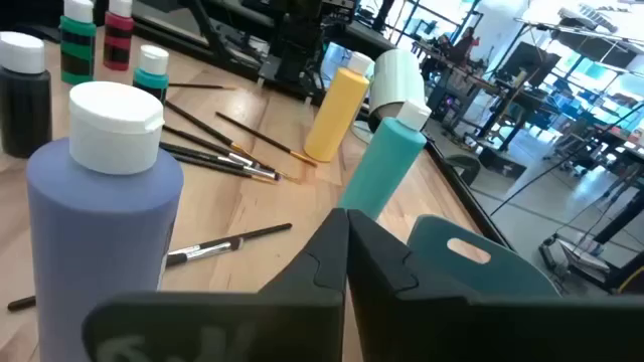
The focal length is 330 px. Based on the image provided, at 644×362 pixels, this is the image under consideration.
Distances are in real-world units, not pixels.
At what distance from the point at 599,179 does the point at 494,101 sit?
208.9cm

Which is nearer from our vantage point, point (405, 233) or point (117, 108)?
point (117, 108)

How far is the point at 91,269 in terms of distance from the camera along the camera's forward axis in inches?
4.60

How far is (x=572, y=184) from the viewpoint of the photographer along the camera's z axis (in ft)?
16.182

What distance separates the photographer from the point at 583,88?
4460mm

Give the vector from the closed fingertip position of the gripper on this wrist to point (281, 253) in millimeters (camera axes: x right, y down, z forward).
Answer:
(-47, 50, 205)

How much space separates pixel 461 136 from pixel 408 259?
5072 millimetres

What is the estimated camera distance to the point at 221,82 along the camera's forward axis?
612mm

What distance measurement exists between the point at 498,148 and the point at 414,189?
4514 millimetres

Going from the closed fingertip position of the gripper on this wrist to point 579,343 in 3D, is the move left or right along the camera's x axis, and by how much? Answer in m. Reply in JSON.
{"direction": "right", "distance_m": 0.018}

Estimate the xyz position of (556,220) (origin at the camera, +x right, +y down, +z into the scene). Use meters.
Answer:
(2.628, 0.418, 3.572)

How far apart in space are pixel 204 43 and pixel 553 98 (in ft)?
17.662

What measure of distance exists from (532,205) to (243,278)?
417.8 cm

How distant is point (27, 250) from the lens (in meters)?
0.221

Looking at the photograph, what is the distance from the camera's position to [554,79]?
15.018 ft

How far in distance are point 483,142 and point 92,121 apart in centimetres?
491.1

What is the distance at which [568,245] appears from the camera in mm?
2667

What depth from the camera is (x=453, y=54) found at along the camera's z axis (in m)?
4.653

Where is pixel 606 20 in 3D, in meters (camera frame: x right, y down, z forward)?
(3.712, -2.100, 4.187)

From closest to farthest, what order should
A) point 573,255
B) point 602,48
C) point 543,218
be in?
point 573,255 < point 543,218 < point 602,48

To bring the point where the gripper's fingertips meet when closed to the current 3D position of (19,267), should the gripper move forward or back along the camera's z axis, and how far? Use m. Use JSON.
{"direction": "forward", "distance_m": 0.101}

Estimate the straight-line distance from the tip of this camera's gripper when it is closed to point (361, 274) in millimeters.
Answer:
31

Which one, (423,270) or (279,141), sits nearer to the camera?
(423,270)

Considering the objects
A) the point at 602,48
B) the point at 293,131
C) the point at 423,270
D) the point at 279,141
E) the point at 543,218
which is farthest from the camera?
the point at 602,48

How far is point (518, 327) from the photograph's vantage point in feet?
0.115

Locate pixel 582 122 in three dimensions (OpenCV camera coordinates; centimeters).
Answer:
(370.5, -85.7, 454.9)

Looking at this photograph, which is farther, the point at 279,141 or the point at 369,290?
the point at 279,141
